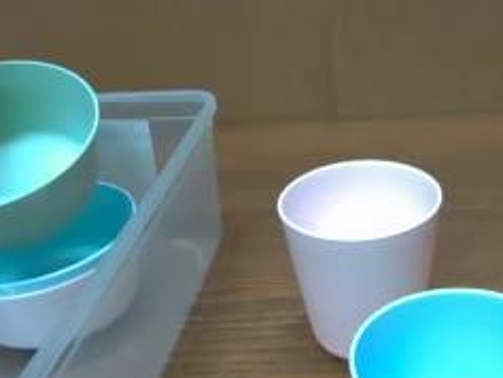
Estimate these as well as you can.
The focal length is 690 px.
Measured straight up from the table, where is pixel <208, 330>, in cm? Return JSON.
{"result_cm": 0.0}

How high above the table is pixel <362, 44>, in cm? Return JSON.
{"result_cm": 6.7}

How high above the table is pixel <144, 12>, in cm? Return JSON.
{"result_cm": 10.7}

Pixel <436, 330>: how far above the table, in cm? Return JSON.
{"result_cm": 7.0}

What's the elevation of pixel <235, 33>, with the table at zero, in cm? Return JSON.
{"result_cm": 8.3}

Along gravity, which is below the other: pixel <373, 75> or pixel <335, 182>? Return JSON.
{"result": "pixel <373, 75>"}

